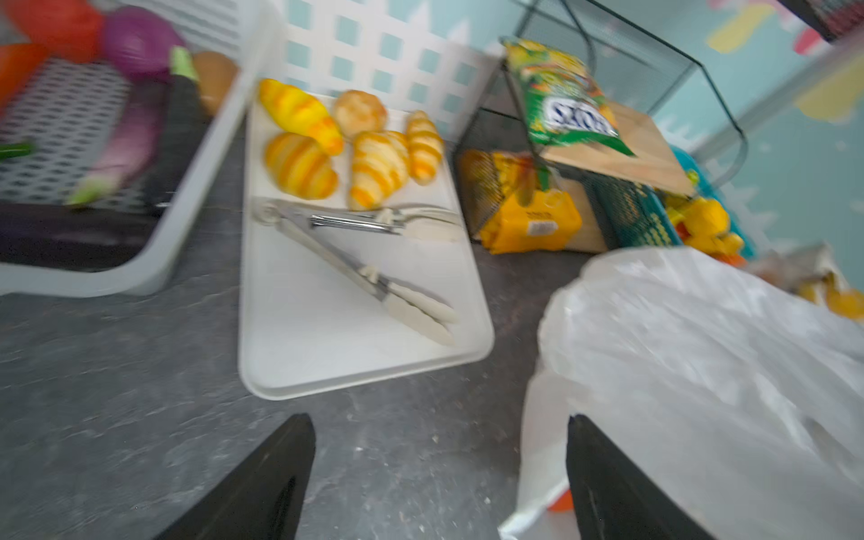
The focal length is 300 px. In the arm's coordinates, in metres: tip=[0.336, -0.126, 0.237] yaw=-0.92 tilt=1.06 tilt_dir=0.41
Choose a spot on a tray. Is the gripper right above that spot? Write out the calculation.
Tray: pixel (327, 356)
Where the gripper would land: (337, 451)
Offset right in the picture ≈ -0.021 m
Offset up in the picture ≈ 0.076 m
Picture right, in the arm's axes = (cos(yaw), sin(yaw)) = (cos(-0.92), sin(-0.92)) = (0.606, -0.796)
Picture up, in the arm's axes = (-sin(yaw), cos(yaw)) = (0.796, 0.606)
Move = offset right * picture right + offset up * picture up = -0.021 * (0.606, -0.796) + 0.076 * (0.796, 0.606) = (0.048, 0.063) m
Goal = tip + move = (0.336, -0.126) + (0.048, 0.063) = (0.384, -0.063) m
Distance to move = sqrt(0.048^2 + 0.063^2) = 0.079 m
Lined up (within 0.02 m)? 0.079 >= 0.02, so no
